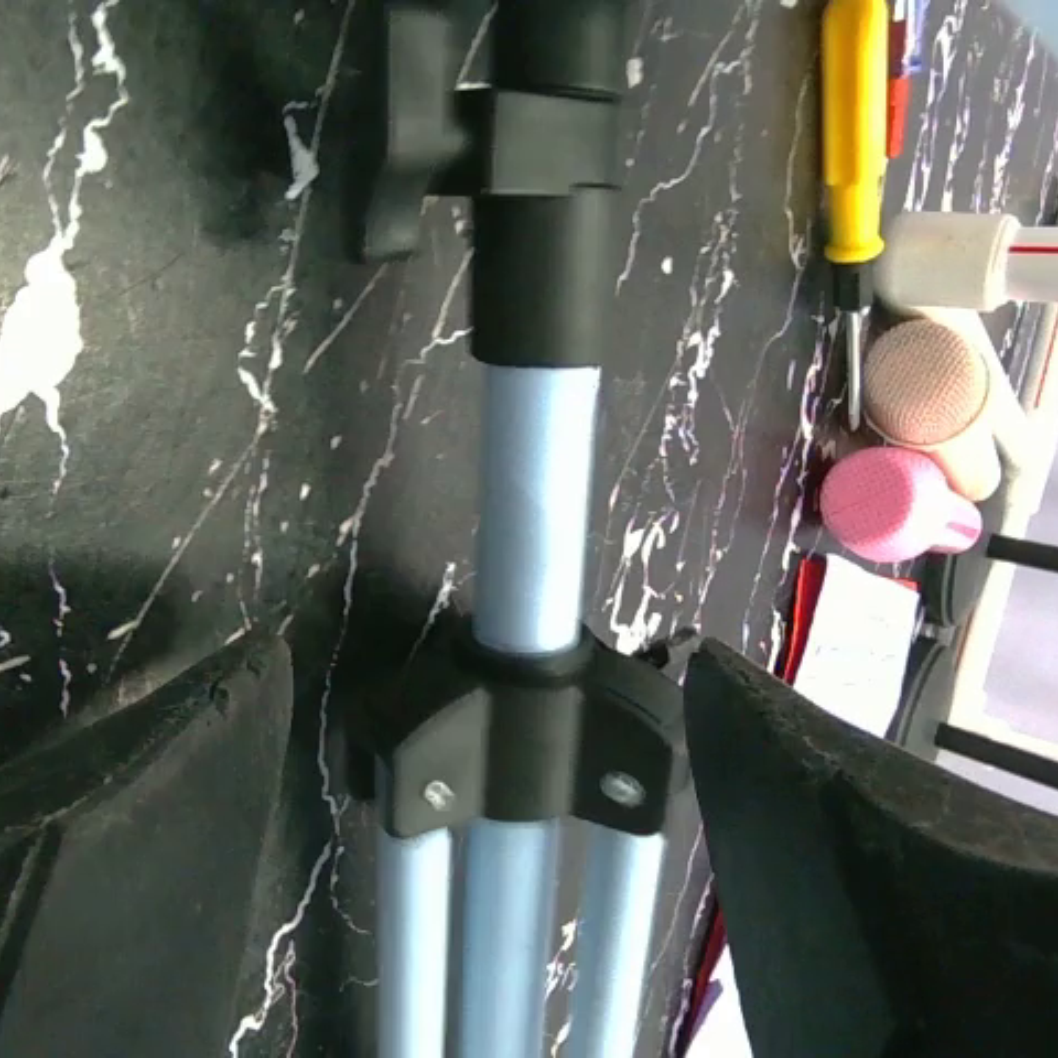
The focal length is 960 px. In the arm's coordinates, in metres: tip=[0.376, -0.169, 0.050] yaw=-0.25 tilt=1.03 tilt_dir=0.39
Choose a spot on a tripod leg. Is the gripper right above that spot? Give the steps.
Tripod leg: pixel (622, 854)
Where the gripper would land: (311, 593)
Error right in the image ≈ 0.019 m
Error up in the image ≈ -0.043 m
Image right, in the arm's axes = (cos(yaw), sin(yaw)) = (cos(-0.25), sin(-0.25)) = (0.969, -0.247)
Image up, in the arm's axes = (-sin(yaw), cos(yaw)) = (0.247, 0.969)
Move = error right · image right + error up · image up = 0.019 · (0.969, -0.247) + (-0.043) · (0.247, 0.969) = (0.008, -0.046) m
Goal = tip + move = (0.376, -0.169) + (0.008, -0.046) = (0.384, -0.215) m
Length of the move = √(0.008² + (-0.046)²) = 0.047 m
Lined up (within 0.02 m)? 0.047 ≥ 0.02, so no
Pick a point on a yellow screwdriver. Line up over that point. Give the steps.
Yellow screwdriver: pixel (856, 219)
Where the gripper would land: (311, 593)
Error right in the image ≈ 0.229 m
Error up in the image ≈ 0.062 m
Image right, in the arm's axes = (cos(yaw), sin(yaw)) = (cos(-0.25), sin(-0.25)) = (0.969, -0.247)
Image up, in the arm's axes = (-sin(yaw), cos(yaw)) = (0.247, 0.969)
Move = error right · image right + error up · image up = 0.229 · (0.969, -0.247) + 0.062 · (0.247, 0.969) = (0.237, 0.004) m
Goal = tip + move = (0.376, -0.169) + (0.237, 0.004) = (0.613, -0.165) m
Length of the move = √(0.237² + 0.004²) = 0.237 m
Lined up before moving (within 0.02 m)? 0.237 ≥ 0.02, so no
